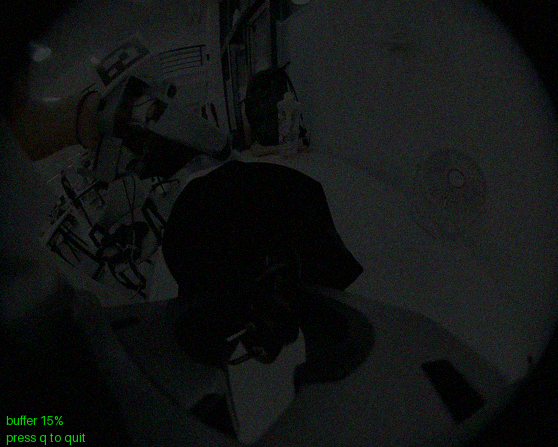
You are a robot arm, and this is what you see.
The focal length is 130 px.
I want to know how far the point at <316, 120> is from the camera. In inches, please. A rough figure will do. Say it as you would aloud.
Twenty-one inches

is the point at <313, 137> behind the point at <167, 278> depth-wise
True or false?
True

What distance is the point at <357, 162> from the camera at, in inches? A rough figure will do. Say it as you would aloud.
Eighteen inches

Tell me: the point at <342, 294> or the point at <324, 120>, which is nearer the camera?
The point at <342, 294>

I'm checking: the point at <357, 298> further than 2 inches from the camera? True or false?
True

